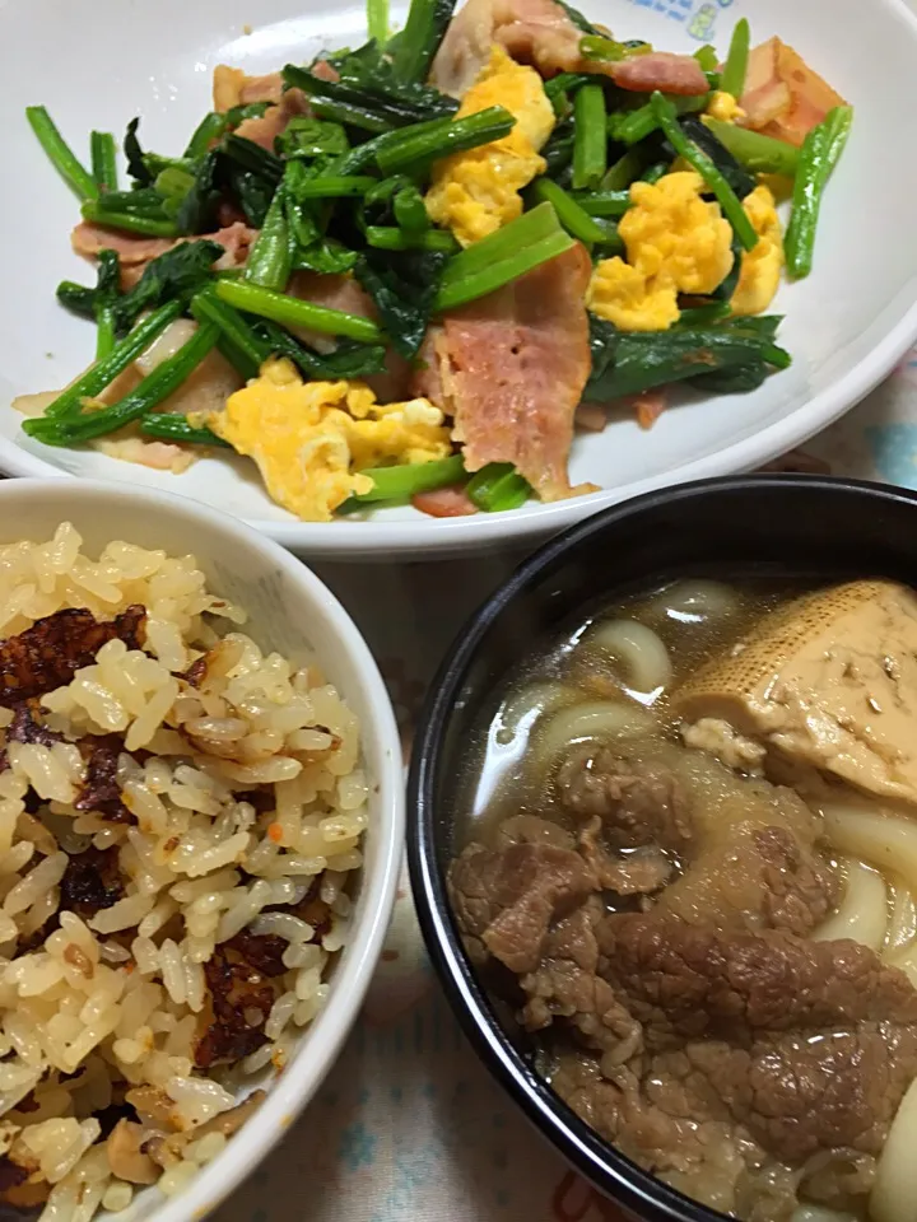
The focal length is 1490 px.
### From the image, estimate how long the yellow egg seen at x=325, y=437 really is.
5.1cm

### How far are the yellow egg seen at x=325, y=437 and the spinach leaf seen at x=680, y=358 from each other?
8.1cm

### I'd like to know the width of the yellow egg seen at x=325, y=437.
3.0cm

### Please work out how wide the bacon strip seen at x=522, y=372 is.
3.1cm

